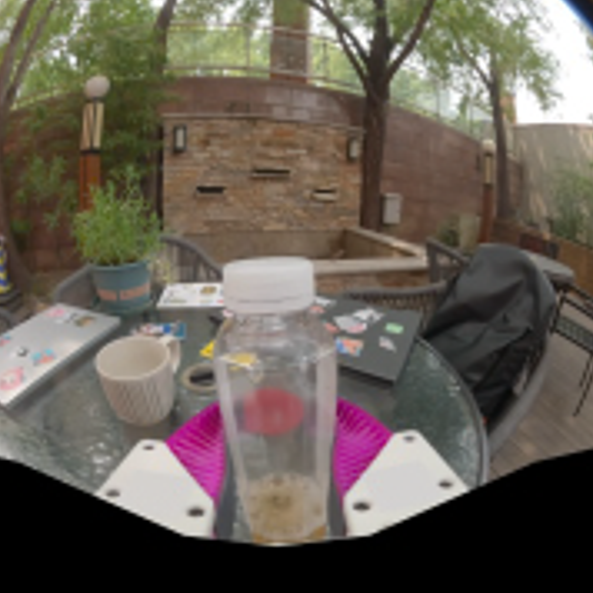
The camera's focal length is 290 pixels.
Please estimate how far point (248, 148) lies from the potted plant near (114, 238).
Around 3071 millimetres, point to point.
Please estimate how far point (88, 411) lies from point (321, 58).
Around 4450 millimetres, point to point.
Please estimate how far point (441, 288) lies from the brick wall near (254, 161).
Around 2969 millimetres, point to point.
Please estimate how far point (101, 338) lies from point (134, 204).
Around 279 millimetres, point to point.
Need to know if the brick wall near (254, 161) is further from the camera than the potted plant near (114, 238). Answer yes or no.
Yes
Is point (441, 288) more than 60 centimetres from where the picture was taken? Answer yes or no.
Yes
